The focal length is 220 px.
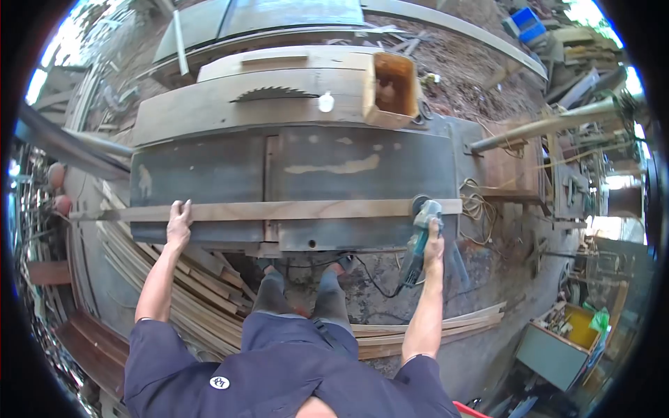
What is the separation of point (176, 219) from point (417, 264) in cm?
68.7

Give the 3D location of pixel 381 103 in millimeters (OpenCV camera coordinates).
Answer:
(135, -306, 565)

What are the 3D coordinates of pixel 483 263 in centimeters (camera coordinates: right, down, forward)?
(131.4, 50.1, 152.6)

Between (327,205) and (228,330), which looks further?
(228,330)

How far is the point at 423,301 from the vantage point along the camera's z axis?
1.477 feet

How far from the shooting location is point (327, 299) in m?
0.843

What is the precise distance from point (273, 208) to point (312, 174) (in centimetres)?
14.6

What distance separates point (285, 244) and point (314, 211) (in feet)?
0.423

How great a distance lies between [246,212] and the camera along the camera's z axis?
0.572m

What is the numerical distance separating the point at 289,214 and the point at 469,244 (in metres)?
1.555

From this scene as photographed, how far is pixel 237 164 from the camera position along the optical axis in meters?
0.580

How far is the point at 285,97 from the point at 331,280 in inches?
38.43

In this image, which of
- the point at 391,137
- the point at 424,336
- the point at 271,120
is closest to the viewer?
the point at 424,336

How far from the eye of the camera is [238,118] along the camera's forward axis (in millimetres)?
544

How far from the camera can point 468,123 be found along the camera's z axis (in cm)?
142.6

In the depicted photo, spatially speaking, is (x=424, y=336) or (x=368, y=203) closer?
(x=424, y=336)

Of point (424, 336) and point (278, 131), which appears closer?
point (424, 336)

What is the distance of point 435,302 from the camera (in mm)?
438

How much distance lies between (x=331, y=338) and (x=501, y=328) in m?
2.332

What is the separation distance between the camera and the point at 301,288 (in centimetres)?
135.1

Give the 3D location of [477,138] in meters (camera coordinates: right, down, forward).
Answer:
(1.238, -0.603, 1.504)

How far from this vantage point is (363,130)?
0.621m

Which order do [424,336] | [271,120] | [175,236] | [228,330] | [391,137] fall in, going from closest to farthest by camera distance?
[424,336], [175,236], [271,120], [391,137], [228,330]
